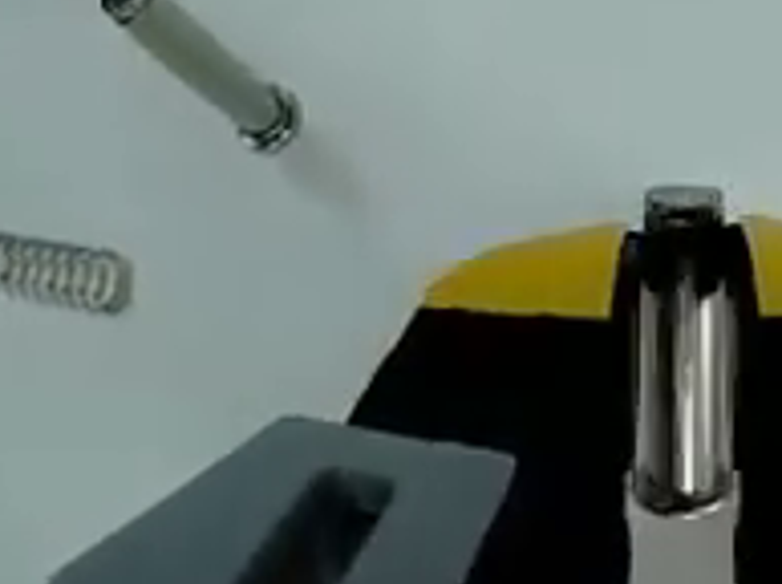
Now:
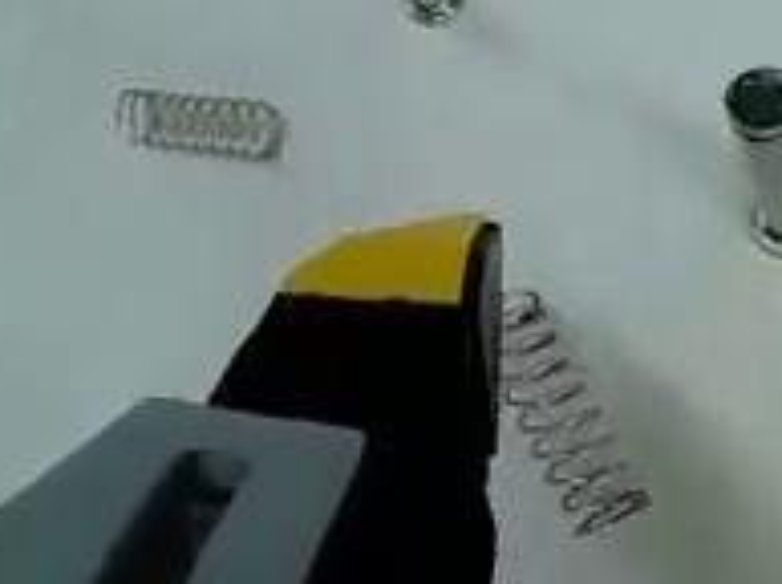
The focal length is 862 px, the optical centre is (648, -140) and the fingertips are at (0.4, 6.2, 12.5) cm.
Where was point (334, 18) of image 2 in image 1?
[166, 152]
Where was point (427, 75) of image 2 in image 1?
[264, 213]
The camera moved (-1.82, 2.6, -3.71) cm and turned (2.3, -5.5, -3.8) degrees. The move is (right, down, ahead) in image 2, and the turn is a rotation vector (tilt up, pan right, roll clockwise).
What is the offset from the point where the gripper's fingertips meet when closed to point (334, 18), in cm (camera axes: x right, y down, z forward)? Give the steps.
Same point in image 1: (166, 152)
Lens distortion: too large to triangulate
Depth by eye ≈ 22.4 cm
Right of the camera ≈ -8.7 cm
Down from the camera ≈ 4.3 cm
From the fingertips = (right, down, depth) - fingertips = (-8.7, 4.3, 22.4) - (0.4, 6.2, 12.5) = (-9.1, -1.9, 9.9) cm
Would closing now pinch that exact spot? no
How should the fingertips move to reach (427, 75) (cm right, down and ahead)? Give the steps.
Same point in image 1: (264, 213)
Lens distortion: too large to triangulate
Depth by eye ≈ 20.6 cm
Right of the camera ≈ -5.5 cm
Down from the camera ≈ 5.4 cm
From the fingertips = (right, down, depth) - fingertips = (-5.5, 5.4, 20.6) - (0.4, 6.2, 12.5) = (-5.9, -0.8, 8.1) cm
Would closing now pinch that exact spot? no
